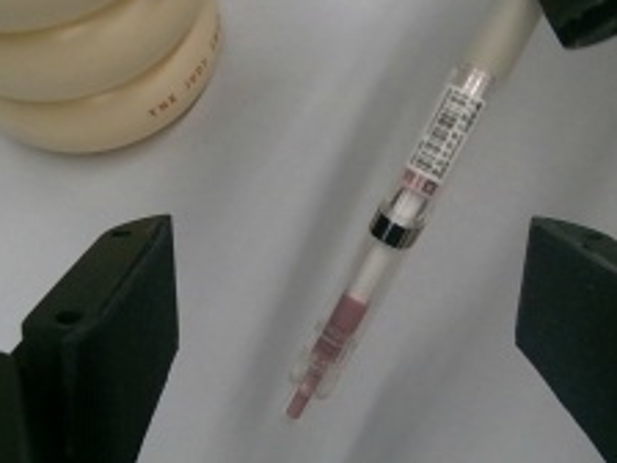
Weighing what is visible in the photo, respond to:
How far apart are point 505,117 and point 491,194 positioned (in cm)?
3.6

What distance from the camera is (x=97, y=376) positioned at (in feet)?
0.236

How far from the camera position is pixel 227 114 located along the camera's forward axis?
0.798 ft

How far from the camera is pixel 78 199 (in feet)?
0.749

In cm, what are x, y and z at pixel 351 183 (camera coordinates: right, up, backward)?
(1.6, 1.8, -22.9)

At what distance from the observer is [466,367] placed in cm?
20.0

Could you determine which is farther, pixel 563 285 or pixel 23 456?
pixel 563 285

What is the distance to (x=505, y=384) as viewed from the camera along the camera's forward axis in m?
0.197

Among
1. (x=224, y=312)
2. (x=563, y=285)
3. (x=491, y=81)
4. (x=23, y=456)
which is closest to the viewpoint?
(x=23, y=456)

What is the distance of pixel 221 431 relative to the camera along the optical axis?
7.58 inches

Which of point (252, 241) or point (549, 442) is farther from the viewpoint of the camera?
point (252, 241)

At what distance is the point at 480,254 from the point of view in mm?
216

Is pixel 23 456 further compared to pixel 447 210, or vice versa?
pixel 447 210

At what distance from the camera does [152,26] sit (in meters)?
0.192

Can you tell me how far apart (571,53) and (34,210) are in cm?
22.7

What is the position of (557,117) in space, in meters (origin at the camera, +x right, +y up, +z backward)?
(0.100, 0.046, -0.240)

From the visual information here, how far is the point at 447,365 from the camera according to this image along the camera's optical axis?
0.657ft

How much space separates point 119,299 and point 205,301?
0.133m

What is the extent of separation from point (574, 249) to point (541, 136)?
158 millimetres

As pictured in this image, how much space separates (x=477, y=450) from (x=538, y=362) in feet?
0.331

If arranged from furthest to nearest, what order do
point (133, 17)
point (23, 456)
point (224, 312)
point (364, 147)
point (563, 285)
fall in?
1. point (364, 147)
2. point (224, 312)
3. point (133, 17)
4. point (563, 285)
5. point (23, 456)

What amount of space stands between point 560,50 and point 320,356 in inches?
7.28

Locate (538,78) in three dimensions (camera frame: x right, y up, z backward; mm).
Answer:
(95, 63, -248)
